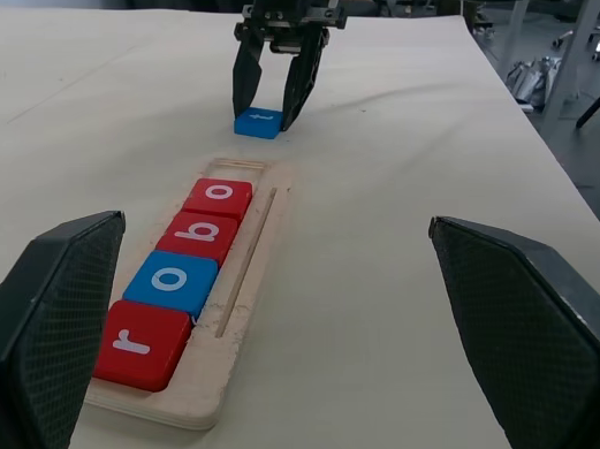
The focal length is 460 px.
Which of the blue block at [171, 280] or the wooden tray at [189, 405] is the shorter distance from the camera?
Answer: wooden tray
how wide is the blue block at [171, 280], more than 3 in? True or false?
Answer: False
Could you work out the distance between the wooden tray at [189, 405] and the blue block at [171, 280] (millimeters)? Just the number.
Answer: 57
